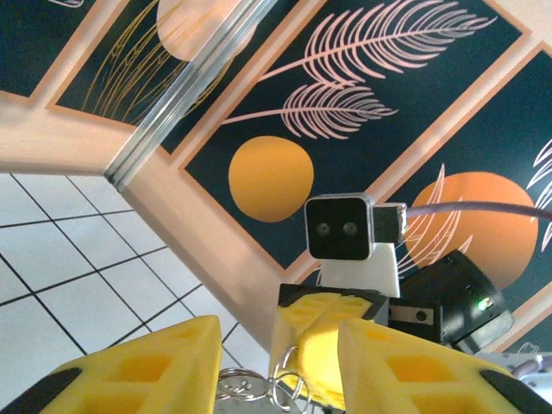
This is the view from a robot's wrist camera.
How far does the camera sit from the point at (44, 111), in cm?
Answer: I'd say 49.9cm.
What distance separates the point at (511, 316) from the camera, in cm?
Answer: 25.7cm, roughly.
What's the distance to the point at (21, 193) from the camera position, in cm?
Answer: Depth: 48.1cm.
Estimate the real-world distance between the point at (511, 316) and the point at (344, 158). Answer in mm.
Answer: roughly 452mm
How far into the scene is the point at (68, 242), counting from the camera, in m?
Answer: Looks like 0.476m.
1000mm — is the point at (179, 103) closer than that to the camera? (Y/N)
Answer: Y
